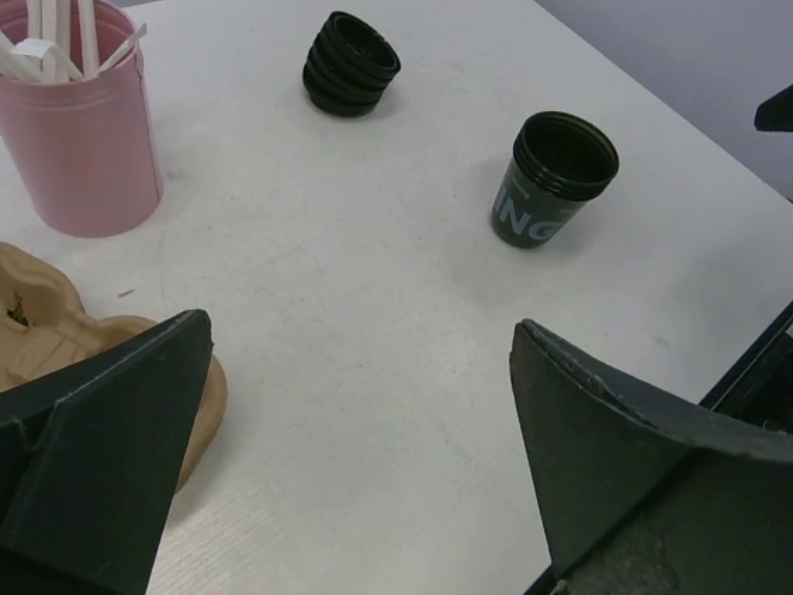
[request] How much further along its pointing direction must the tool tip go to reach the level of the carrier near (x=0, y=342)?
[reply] ~10.5 centimetres.
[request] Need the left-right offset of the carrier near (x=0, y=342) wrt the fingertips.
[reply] Left: 24.7 centimetres.
